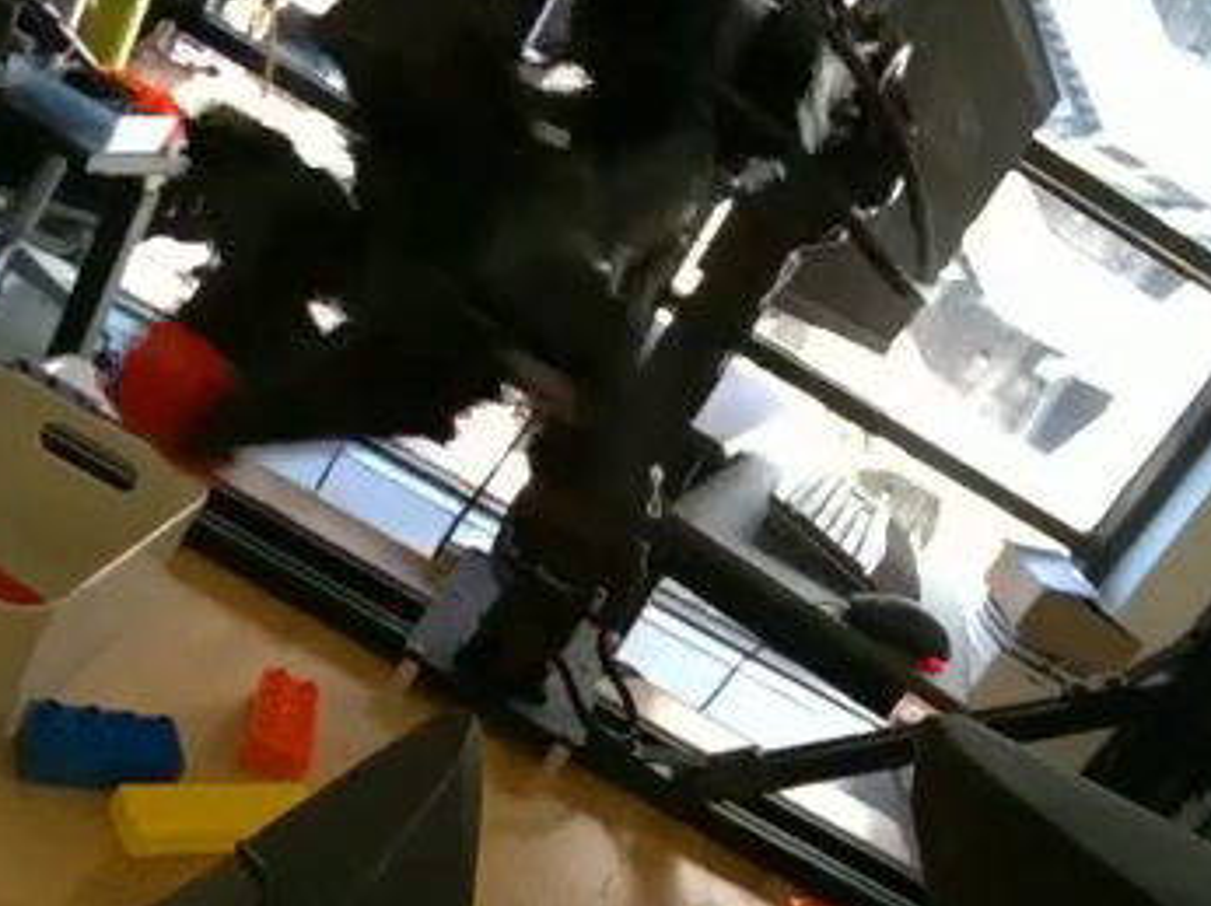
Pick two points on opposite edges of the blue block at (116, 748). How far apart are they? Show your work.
Physical size ≈ 6.5 cm
Endpoints: (18, 740), (178, 754)
Apparent size = √((178 - 18)² + (754 - 740)²) = 161 px
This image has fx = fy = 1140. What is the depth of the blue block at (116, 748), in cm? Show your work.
Distance = focal length × physical size / apparent size = 1140 × 6.5 / 161 = 46.0 cm
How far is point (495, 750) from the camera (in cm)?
69.4
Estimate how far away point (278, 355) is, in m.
0.325
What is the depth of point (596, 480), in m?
0.665
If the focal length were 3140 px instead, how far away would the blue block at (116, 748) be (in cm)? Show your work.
Distance = focal length × physical size / apparent size = 3140 × 6.5 / 161 = 126.8 cm
